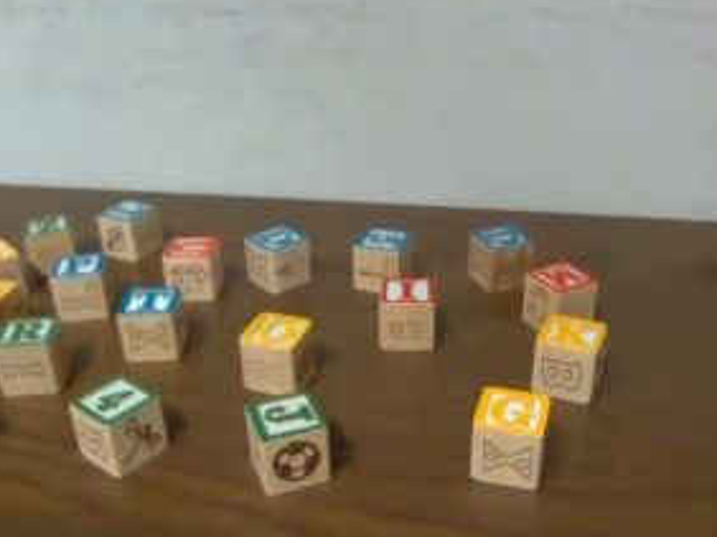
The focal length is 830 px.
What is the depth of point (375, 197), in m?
0.635
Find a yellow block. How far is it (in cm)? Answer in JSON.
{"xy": [509, 411], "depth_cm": 35.5}
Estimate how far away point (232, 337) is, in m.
0.473
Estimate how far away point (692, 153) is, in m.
0.569
